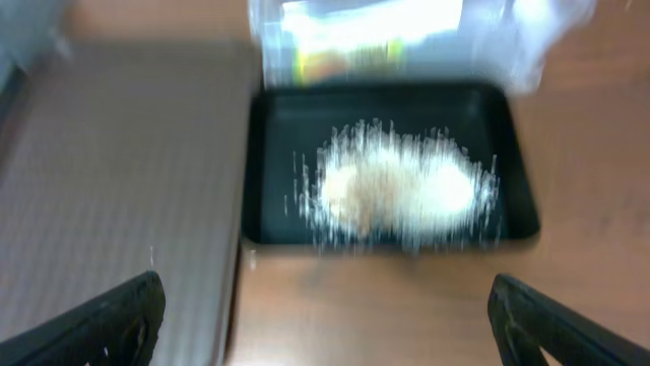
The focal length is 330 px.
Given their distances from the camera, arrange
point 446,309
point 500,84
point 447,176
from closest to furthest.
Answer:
point 446,309
point 447,176
point 500,84

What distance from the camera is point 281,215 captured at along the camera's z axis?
33.7cm

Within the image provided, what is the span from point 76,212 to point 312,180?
251 mm

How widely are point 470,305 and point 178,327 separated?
0.892 ft

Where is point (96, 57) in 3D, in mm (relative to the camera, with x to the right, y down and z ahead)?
(-284, -157, 412)

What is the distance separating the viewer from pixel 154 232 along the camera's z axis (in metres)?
0.334

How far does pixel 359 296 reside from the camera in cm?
31.0

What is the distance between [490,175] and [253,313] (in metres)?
0.273

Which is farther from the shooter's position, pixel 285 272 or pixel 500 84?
pixel 500 84

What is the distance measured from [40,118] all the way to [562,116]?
598 millimetres

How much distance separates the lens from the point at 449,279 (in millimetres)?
311

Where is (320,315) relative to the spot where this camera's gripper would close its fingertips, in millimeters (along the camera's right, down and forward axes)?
(-1, 90, 211)

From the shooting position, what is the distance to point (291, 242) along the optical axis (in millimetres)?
328

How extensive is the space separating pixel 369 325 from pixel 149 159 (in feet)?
0.944

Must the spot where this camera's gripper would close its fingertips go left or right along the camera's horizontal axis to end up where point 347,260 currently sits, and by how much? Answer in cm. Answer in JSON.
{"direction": "right", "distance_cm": 2.5}

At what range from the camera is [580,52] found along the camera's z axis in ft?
1.275

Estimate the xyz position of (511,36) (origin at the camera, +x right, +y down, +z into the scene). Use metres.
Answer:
(0.229, -0.176, 0.395)

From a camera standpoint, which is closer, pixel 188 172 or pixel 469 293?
pixel 469 293

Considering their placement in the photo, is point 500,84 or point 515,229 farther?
point 500,84

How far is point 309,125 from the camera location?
36.8 cm

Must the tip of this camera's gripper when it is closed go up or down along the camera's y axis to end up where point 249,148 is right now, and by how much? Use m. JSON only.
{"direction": "up", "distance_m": 0.069}

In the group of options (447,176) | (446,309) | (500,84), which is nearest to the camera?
(446,309)

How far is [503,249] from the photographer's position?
317 millimetres

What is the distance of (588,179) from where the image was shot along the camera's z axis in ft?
1.104

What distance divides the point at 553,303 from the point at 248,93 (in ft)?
1.198

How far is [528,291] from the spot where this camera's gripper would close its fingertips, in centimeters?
5.4

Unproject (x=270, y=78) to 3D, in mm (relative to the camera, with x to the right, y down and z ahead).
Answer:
(-60, -120, 384)
